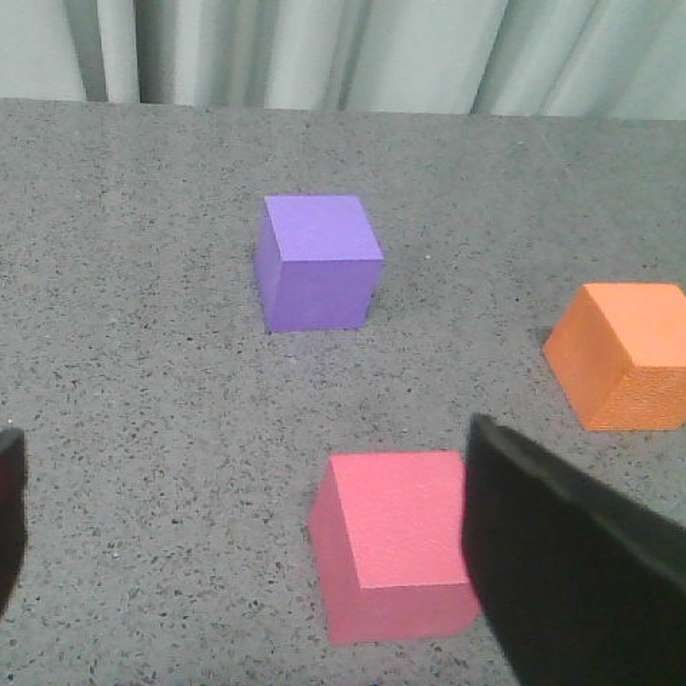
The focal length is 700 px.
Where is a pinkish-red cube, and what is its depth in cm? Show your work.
Position in the image: (389, 508)
Edge pixels: (381, 453), (402, 639)
Size in the image = sqrt((402 - 381)**2 + (639 - 453)**2) = 187 px
Real size ~ 8.1 cm
Depth = focal length * real size / size in the image = 700 * 8.1 / 187 = 30.3 cm
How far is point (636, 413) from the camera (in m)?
0.395
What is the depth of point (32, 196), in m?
0.505
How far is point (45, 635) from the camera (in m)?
0.301
